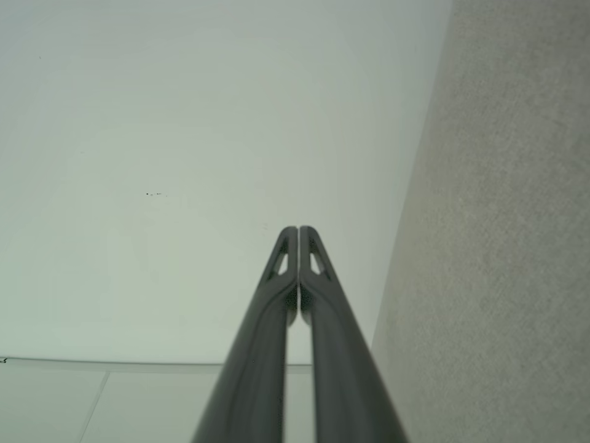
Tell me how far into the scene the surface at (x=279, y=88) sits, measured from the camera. approximately 0.533 m
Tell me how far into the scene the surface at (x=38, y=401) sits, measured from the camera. approximately 0.762 m
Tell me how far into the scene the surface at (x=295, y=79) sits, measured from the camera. approximately 0.524 m
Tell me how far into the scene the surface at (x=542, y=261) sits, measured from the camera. approximately 0.167 m
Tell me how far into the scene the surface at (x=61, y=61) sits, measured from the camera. approximately 0.495 m
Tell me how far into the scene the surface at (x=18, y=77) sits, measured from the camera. approximately 0.506 m
